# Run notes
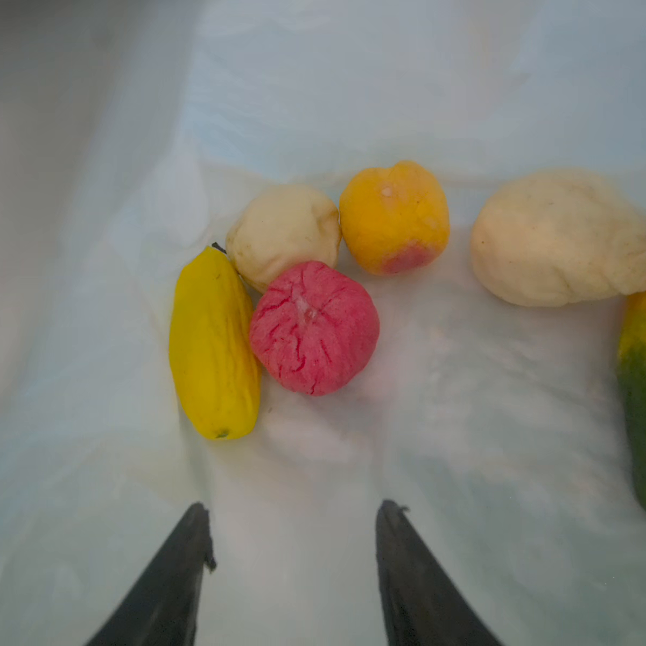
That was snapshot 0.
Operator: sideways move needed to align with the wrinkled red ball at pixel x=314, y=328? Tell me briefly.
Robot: Close to 1.5 cm right.
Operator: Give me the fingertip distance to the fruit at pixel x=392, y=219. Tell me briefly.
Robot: 15.8 cm away.
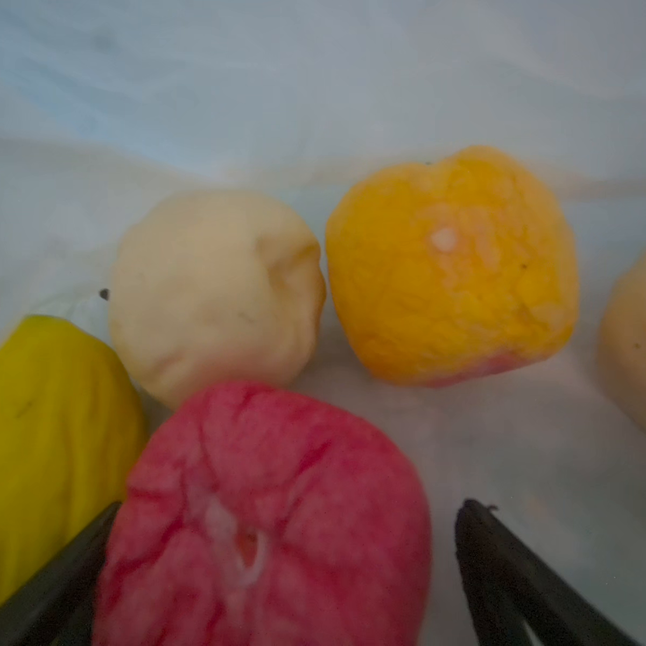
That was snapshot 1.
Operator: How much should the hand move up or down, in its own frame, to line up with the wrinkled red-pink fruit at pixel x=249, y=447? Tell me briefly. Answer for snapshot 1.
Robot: Approximately 3.0 cm up.
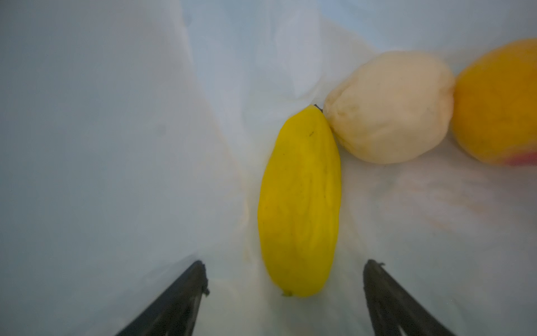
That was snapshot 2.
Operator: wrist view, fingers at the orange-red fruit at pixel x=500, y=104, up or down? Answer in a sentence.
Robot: Go up.
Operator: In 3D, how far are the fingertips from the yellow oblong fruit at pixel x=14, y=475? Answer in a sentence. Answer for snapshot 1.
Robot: It's 7.0 cm.
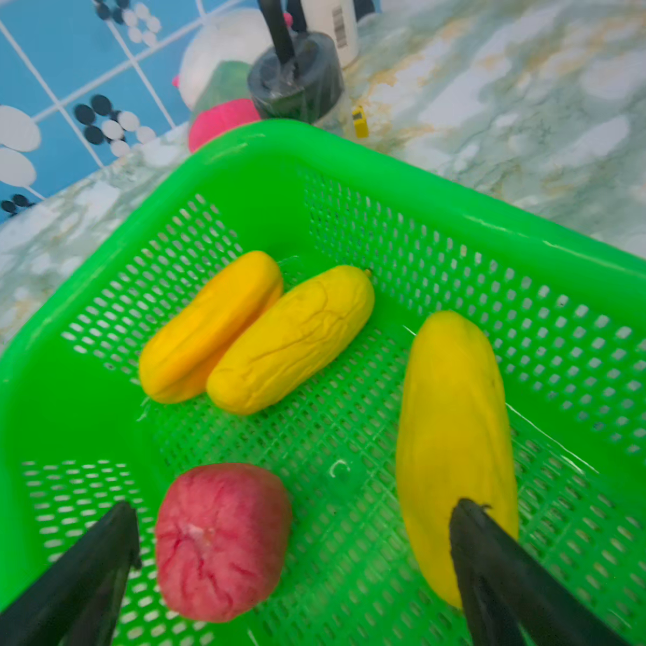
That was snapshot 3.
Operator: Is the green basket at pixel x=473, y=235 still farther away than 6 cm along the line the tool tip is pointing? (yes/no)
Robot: Yes.
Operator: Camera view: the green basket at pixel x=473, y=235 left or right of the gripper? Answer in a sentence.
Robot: Pretty sure it's right.
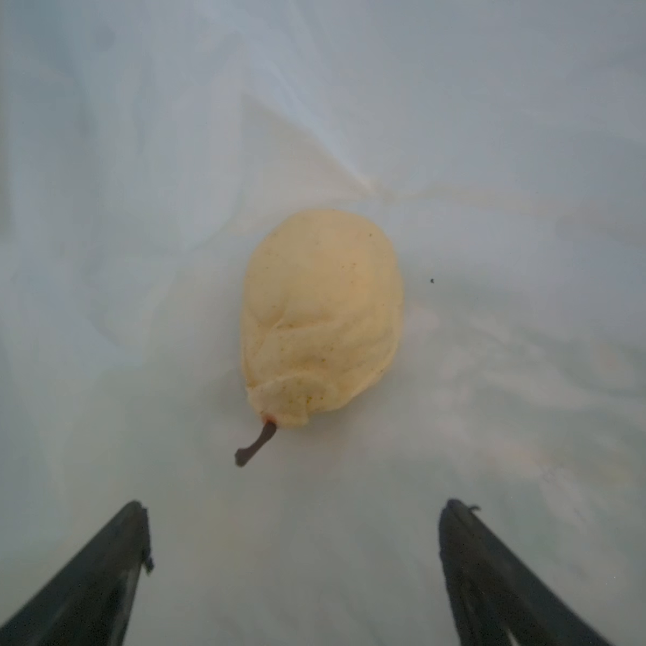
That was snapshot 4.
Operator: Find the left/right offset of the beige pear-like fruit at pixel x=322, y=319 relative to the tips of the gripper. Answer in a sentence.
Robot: It's 1.4 cm right.
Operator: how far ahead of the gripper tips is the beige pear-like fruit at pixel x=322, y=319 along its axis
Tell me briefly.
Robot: Around 5.4 cm forward.
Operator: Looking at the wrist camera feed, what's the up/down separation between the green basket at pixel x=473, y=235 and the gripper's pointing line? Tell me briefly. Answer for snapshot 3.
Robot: Just 4.4 cm up.
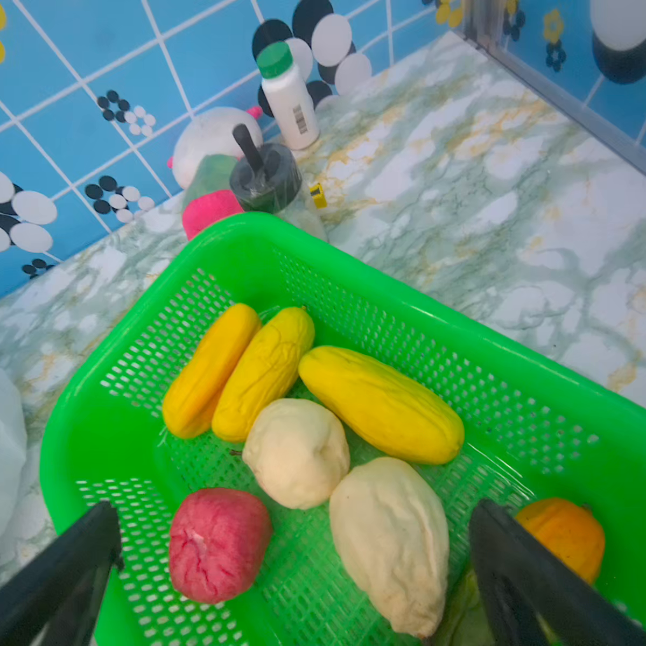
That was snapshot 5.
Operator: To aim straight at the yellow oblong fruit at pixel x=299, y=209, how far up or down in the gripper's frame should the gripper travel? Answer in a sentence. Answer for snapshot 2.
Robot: You need 1.7 cm up.
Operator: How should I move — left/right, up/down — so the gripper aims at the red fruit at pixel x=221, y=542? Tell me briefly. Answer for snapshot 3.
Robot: Roughly 3.0 cm left and 7.3 cm down.
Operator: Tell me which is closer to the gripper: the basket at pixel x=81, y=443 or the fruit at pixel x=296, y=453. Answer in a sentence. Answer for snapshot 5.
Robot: The fruit is the closer one.
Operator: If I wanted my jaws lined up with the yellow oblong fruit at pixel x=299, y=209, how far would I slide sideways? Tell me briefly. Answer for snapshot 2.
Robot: Roughly 1.1 cm right.
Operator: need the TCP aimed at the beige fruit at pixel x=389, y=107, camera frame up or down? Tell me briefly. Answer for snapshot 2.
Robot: Direction: up.
